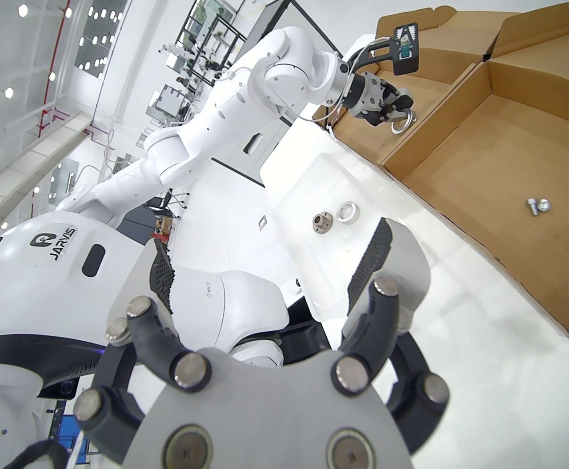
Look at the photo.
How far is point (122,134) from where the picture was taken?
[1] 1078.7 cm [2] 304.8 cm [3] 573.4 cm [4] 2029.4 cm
3
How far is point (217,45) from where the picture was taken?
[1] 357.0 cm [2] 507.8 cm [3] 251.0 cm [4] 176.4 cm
1
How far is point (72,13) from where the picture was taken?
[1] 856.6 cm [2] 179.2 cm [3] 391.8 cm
3
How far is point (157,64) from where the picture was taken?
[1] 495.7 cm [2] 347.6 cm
1
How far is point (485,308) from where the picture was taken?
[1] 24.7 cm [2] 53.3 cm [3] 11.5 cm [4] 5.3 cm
1
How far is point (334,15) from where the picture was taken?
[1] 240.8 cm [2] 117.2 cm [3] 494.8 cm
1
